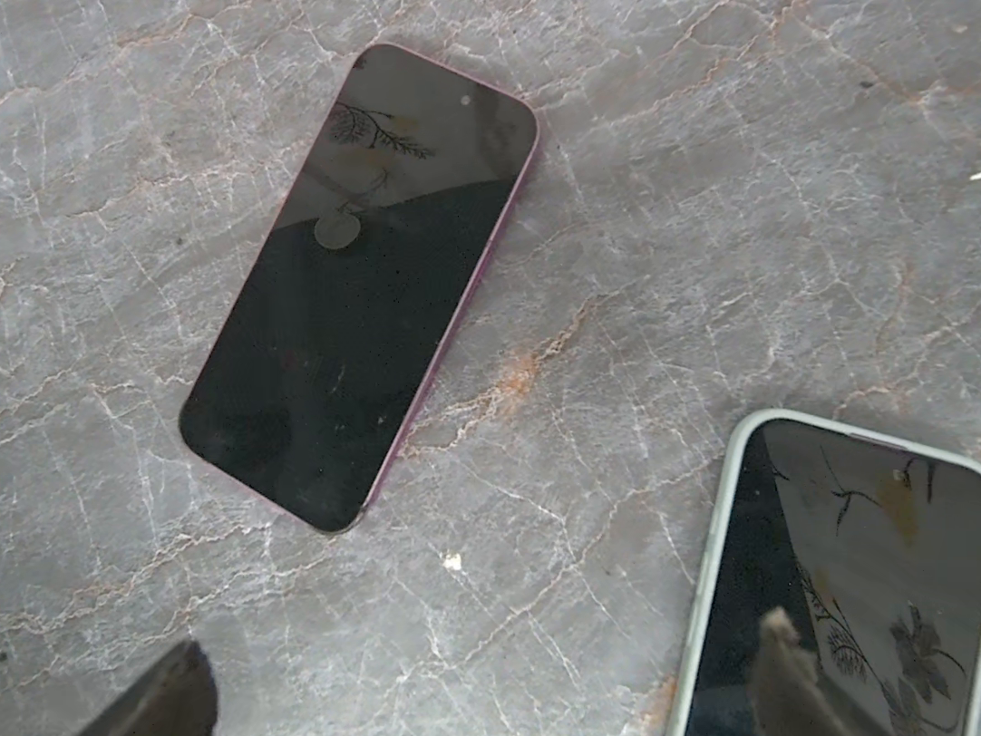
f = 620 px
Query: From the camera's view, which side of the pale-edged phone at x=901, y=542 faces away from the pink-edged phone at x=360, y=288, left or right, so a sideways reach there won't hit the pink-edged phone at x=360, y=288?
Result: Right
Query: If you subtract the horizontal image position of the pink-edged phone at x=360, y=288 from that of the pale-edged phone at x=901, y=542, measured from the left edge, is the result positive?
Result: Yes
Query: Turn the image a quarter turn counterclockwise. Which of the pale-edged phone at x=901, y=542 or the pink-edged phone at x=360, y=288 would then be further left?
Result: The pink-edged phone
